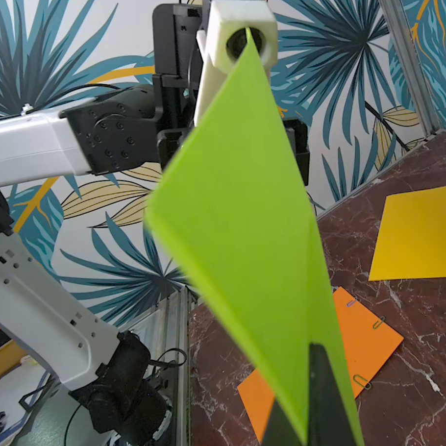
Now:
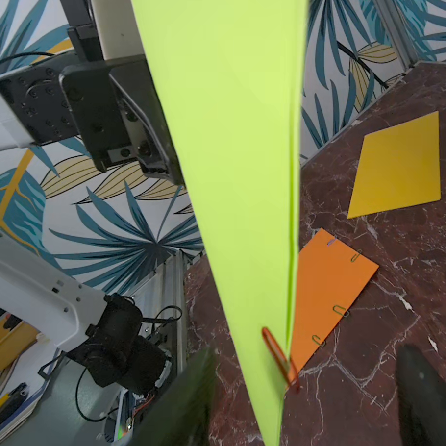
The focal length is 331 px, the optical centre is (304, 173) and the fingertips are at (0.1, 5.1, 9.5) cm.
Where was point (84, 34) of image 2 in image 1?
[167, 82]
